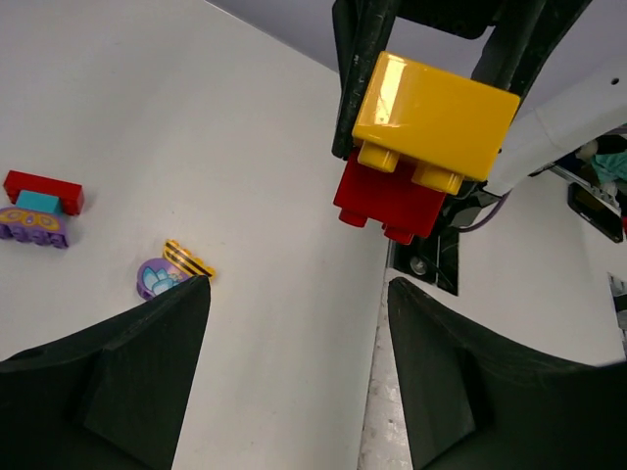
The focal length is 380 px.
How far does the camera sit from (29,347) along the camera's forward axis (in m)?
0.339

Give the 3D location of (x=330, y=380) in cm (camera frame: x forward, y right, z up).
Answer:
(43.9, 2.4, -16.0)

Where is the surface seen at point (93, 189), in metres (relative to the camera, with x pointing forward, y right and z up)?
(0.420, -0.239, 0.057)

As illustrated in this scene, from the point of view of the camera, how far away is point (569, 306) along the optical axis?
0.669m

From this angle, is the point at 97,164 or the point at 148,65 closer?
the point at 97,164

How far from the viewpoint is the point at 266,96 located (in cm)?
58.6

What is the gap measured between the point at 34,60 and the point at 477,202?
0.569 metres

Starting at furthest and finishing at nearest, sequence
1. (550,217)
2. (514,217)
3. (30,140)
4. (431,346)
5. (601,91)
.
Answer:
(550,217)
(514,217)
(30,140)
(601,91)
(431,346)

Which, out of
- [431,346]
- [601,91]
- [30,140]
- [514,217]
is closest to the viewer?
[431,346]

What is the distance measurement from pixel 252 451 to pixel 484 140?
1.262 feet

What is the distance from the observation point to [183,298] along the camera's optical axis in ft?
0.397

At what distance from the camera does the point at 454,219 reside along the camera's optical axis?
0.512m

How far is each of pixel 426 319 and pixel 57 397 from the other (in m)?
0.081

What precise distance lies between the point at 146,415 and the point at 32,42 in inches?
21.79

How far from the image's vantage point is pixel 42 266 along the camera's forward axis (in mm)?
369

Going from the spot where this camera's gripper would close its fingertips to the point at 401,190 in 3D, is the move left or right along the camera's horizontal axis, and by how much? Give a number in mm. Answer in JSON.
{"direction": "right", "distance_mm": 34}

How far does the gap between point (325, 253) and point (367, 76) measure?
408mm

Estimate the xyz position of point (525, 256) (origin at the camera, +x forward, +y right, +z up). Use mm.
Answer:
(677, 385, -27)

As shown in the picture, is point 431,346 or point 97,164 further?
point 97,164

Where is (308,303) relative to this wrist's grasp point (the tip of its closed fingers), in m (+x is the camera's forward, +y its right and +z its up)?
(0.319, 0.003, -0.059)

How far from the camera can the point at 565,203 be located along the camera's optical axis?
808 millimetres

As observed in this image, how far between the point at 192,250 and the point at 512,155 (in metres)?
0.382

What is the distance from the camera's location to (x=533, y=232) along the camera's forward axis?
0.716 m

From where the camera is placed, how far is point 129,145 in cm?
46.0

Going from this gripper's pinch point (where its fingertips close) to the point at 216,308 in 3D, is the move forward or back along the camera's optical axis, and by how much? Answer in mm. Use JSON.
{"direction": "forward", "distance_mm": 271}

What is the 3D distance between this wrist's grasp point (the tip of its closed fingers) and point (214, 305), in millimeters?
294

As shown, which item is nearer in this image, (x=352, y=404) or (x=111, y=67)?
(x=352, y=404)
